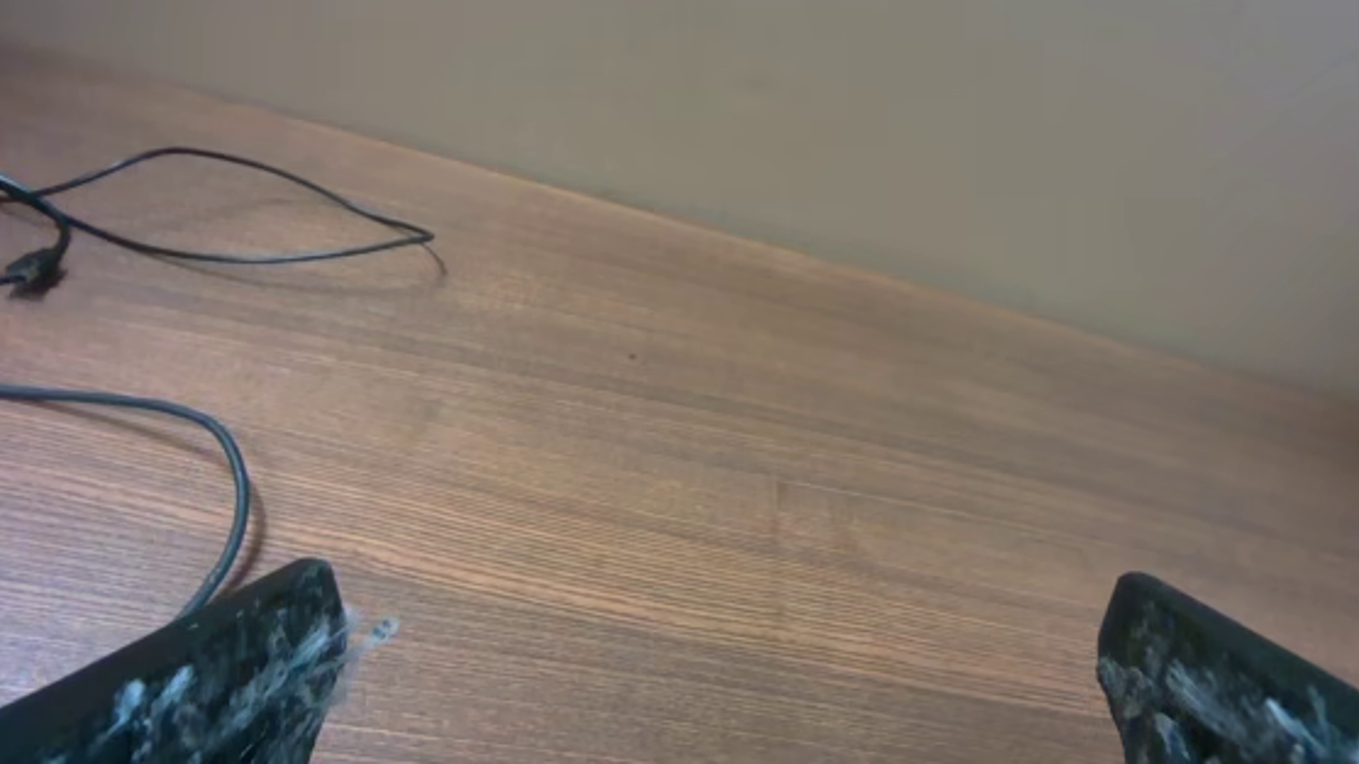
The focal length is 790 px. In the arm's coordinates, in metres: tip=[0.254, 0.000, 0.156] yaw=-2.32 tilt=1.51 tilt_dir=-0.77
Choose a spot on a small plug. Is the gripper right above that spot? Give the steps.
Small plug: pixel (30, 274)
Where the gripper would land: below the image
Error right in the image ≈ -0.282 m
Error up in the image ≈ 0.251 m
Image right, in the arm's axes = (cos(yaw), sin(yaw)) = (cos(-2.32), sin(-2.32)) = (-0.681, -0.732)
Image up, in the arm's axes = (-sin(yaw), cos(yaw)) = (0.732, -0.681)
Move = error right * image right + error up * image up = -0.282 * (-0.681, -0.732) + 0.251 * (0.732, -0.681) = (0.376, 0.035) m
Goal = tip + move = (0.254, 0.000) + (0.376, 0.035) = (0.630, 0.035) m
Length of the move = sqrt(0.376^2 + 0.035^2) = 0.378 m
Lined up (within 0.02 m)? 0.378 >= 0.02, so no
